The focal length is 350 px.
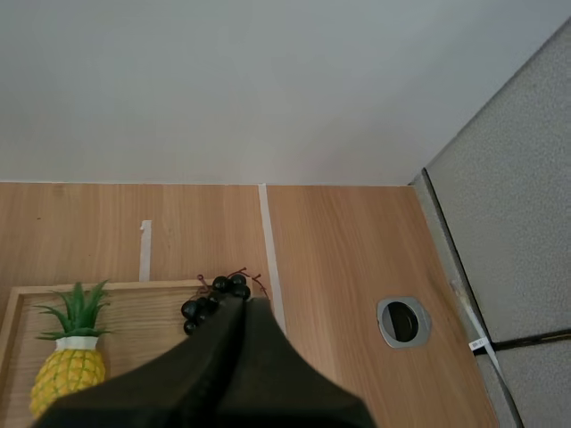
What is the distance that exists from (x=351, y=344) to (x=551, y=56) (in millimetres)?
399

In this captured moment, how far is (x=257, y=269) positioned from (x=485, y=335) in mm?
321

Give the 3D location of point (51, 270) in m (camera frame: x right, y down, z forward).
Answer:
(-0.282, 0.063, 0.408)

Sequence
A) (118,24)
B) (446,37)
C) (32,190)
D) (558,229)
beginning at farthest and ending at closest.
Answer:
(32,190)
(558,229)
(446,37)
(118,24)

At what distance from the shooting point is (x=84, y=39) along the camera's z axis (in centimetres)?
28.7

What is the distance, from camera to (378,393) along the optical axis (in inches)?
16.96

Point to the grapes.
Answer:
[207, 302]

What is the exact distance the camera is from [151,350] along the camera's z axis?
0.39m

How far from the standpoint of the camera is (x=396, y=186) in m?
0.60

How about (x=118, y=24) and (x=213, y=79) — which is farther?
(x=213, y=79)

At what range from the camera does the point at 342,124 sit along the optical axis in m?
0.44

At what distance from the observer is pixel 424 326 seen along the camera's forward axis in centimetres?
48.9

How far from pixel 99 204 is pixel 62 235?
59 mm

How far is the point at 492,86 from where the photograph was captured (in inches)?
16.16

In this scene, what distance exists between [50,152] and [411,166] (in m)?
0.51

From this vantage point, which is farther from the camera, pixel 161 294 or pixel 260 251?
pixel 260 251

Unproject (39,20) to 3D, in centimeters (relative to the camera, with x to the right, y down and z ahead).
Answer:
(-19.4, -15.4, 26.8)

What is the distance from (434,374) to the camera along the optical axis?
0.46 meters
